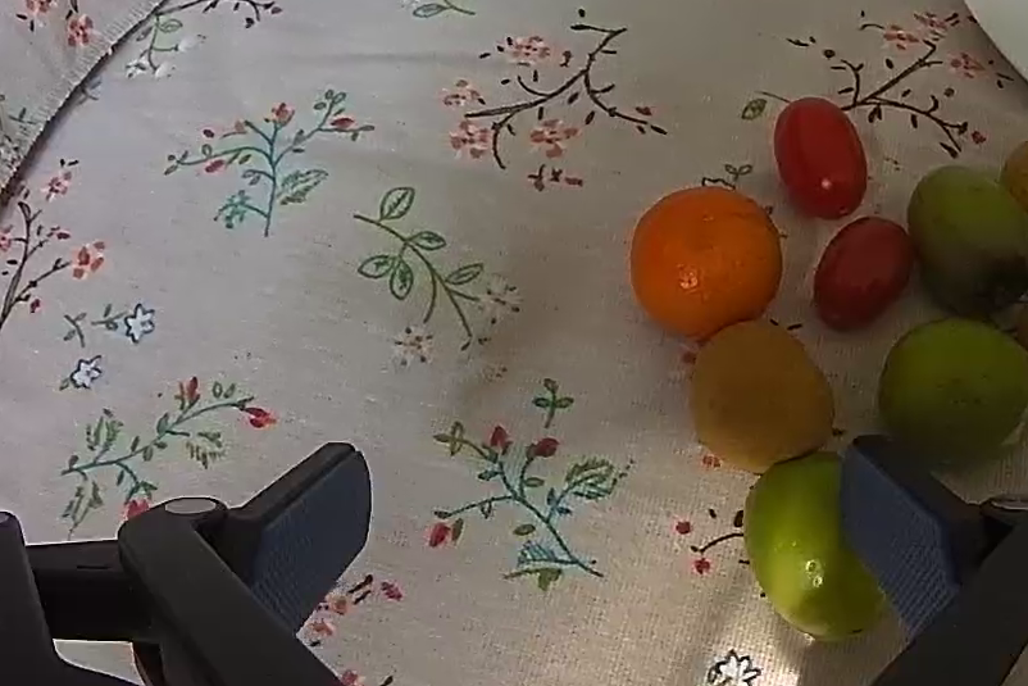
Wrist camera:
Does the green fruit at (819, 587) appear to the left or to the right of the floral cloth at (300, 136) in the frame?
Right
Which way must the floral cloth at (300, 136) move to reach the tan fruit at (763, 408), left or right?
Right
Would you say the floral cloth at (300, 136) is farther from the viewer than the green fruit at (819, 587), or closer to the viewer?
Farther
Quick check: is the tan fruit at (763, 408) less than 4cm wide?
Yes
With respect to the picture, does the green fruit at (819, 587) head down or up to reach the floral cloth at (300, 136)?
Up
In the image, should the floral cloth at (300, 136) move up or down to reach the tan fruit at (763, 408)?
Down
